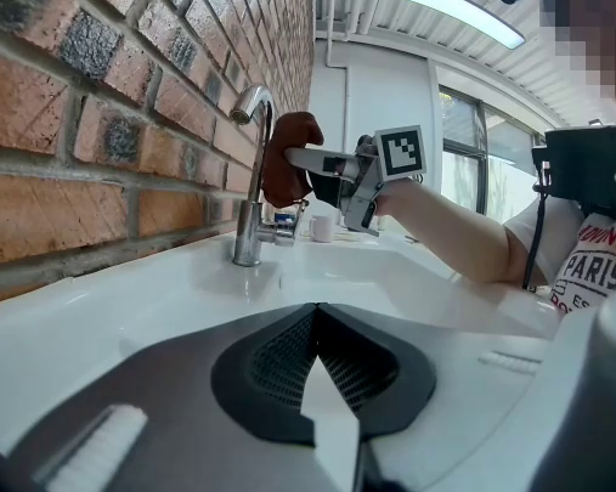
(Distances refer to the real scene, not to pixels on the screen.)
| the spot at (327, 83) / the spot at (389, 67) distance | 61.7 centimetres. |
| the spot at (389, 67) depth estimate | 107.2 centimetres. |
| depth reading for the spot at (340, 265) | 54.4 centimetres. |
